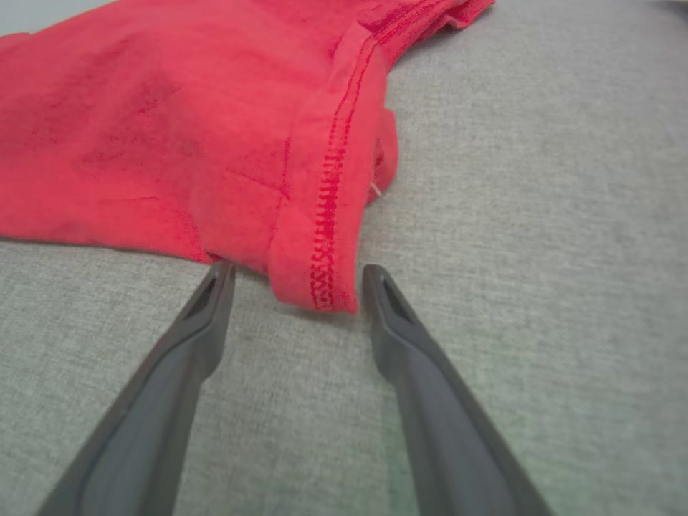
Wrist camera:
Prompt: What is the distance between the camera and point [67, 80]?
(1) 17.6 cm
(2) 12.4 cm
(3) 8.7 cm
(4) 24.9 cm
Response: (2)

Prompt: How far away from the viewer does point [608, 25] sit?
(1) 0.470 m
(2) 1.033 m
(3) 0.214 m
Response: (3)

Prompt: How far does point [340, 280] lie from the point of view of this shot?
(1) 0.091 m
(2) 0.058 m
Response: (1)

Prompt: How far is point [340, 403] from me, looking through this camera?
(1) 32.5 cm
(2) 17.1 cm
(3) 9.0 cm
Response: (3)

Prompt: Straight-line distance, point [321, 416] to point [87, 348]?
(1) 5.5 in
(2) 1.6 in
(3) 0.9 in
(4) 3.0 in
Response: (4)

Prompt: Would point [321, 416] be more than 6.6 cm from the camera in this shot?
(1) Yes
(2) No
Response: (1)

